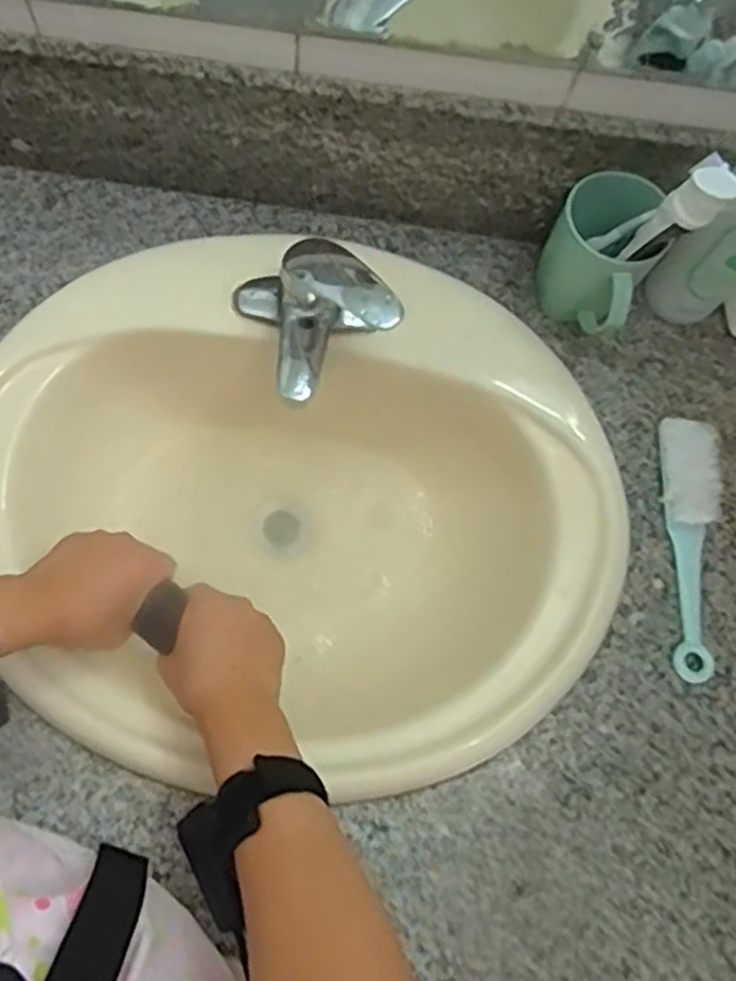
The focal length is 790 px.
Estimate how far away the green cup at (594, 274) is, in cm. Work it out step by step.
Opposite edges: (640, 176), (569, 323)
Physical size across the view ≈ 13.6 cm
Size in pixels = √((640 − 569)² + (323 − 176)²) = 163 px
Depth = focal length × physical size ÷ size in pixels = 790 × 13.6 ÷ 163 = 65.9 cm
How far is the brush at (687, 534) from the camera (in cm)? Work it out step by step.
Opposite edges: (687, 419), (704, 682)
Physical size across the view ≈ 20.8 cm
Size in pixels = √((704 − 687)² + (682 − 419)²) = 264 px
Depth = focal length × physical size ÷ size in pixels = 790 × 20.8 ÷ 264 = 62.2 cm
